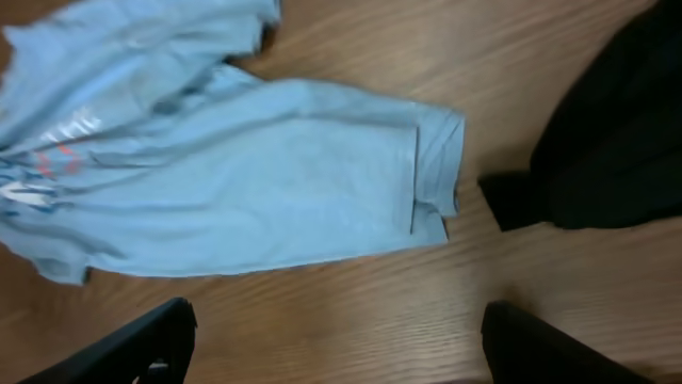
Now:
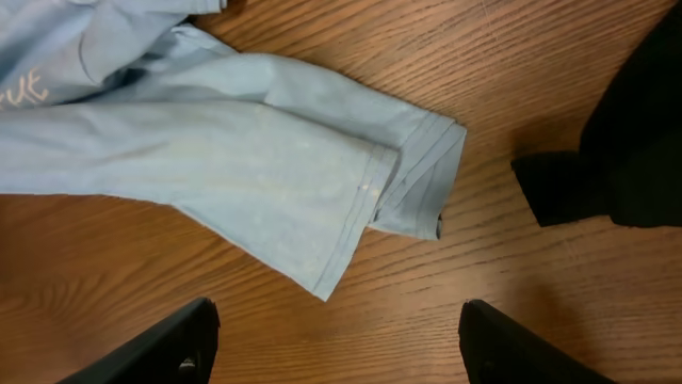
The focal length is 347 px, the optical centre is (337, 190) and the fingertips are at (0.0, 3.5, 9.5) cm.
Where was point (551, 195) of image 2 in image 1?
[510, 205]
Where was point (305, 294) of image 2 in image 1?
[308, 297]
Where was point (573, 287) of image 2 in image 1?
[531, 286]
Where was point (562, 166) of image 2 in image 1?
[516, 182]
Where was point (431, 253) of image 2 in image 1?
[416, 257]
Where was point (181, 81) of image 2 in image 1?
[219, 108]
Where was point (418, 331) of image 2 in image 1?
[405, 328]
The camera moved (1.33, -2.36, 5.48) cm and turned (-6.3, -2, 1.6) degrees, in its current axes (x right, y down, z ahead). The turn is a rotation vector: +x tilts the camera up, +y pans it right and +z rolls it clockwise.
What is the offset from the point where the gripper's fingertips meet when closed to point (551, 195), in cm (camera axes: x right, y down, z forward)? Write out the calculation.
Match in image 1: (510, 205)
Lens distortion: small
With the camera's turn undone = (510, 205) rotated by (6.3, 2, -1.6) degrees = (526, 162)
Parallax in y = 162 − 195 = -33 px
Pixels from centre = 162 − 190 = -28 px
Depth = (focal length × move down − pixels from centre × move ahead) ÷ parallax = (347 × (-2.36) − (-28) × 5.48) ÷ (-33) = (-818.92 − (-153.44)) ÷ (-33) = -665.48 ÷ (-33) = 20.2 cm
Right of the camera = (x − centre x) × depth ÷ focal length = (551 − 337) × 20.2 ÷ 347 = 12.5 cm
Down from the camera = (y − centre y) × depth ÷ focal length = (195 − 190) × 20.2 ÷ 347 = 0.3 cm
From the fingertips = (right, down, depth) − fingertips = (12.5, 0.3, 20.2) − (0.0, 3.5, 9.5) = (12.5, -3.2, 10.7) cm
Is that point where the fingertips would close? no
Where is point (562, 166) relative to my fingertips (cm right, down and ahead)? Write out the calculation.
Match in image 1: (516, 182)
Lens distortion: small
With the camera's turn undone = (516, 182) rotated by (6.3, 2, -1.6) degrees = (533, 138)
Parallax in x = 533 − 562 = -29 px
Pixels from centre = 533 − 337 = 196 px
Depth = (focal length × move right − pixels from centre × move ahead) ÷ parallax = (347 × 1.33 − 196 × 5.48) ÷ (-29) = (461.51 − 1074.08) ÷ (-29) = -612.57 ÷ (-29) = 21.1 cm
Right of the camera = (x − centre x) × depth ÷ focal length = (562 − 337) × 21.1 ÷ 347 = 13.7 cm
Down from the camera = (y − centre y) × depth ÷ focal length = (166 − 190) × 21.1 ÷ 347 = -1.5 cm
From the fingertips = (right, down, depth) − fingertips = (13.7, -1.5, 21.1) − (0.0, 3.5, 9.5) = (13.7, -5.0, 11.6) cm
Is that point where the fingertips would close? no
